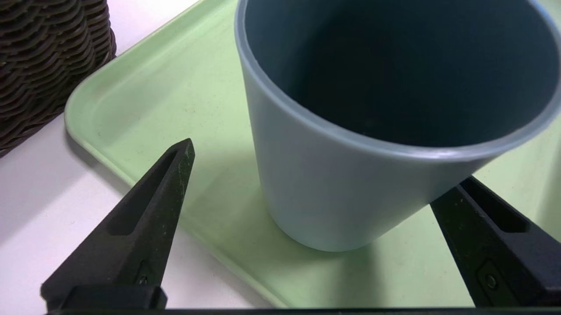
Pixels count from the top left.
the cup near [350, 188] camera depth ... 2.5 in
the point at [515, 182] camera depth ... 6.3 in
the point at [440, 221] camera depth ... 3.9 in
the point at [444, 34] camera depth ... 3.5 in
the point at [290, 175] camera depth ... 2.9 in
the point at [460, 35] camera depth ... 3.4 in
